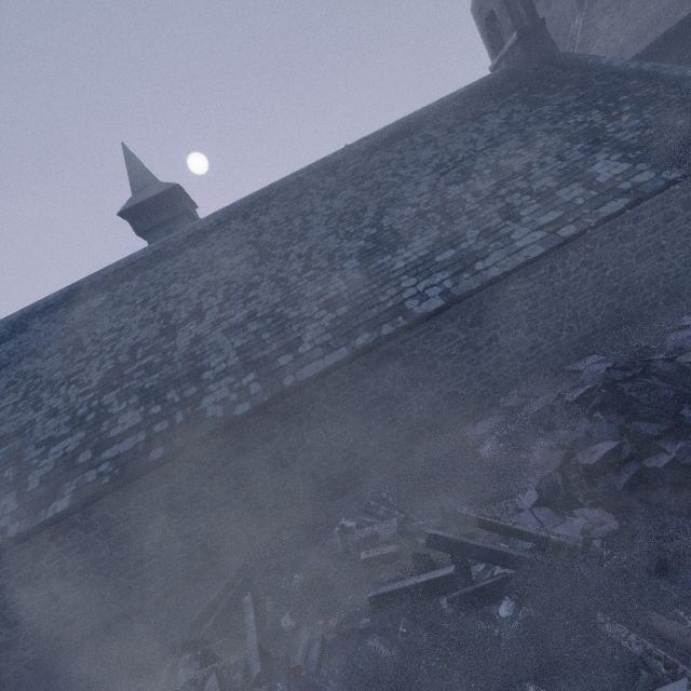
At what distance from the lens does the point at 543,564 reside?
4.07m

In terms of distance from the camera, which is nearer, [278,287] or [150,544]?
[150,544]

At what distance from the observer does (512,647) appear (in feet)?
10.8

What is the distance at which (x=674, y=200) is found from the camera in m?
8.47

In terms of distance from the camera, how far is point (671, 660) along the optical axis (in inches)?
106

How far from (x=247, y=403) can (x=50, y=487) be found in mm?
4740

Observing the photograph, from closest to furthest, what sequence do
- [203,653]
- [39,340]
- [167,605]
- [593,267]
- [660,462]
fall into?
[660,462] < [203,653] < [167,605] < [593,267] < [39,340]

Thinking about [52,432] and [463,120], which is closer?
[52,432]

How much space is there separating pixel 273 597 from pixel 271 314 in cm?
602

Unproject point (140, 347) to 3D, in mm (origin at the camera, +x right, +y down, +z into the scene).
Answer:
(-5765, 46, 9734)

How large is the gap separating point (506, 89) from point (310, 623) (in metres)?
17.0

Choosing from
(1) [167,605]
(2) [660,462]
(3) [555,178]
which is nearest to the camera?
(2) [660,462]

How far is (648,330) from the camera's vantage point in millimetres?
7543

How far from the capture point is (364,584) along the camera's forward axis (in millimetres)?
5008

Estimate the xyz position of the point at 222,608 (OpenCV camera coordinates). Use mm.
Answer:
(-2003, 4298, 5648)

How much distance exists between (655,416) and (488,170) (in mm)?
8258

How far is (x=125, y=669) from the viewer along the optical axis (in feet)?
18.6

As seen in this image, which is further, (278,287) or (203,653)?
(278,287)

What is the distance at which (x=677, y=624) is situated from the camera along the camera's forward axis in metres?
2.94

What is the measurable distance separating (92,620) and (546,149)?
16.6 metres

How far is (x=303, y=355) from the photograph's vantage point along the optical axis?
7.95 metres

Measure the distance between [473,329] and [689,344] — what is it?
3.71 meters

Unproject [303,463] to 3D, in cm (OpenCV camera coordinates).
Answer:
(-95, 269, 788)
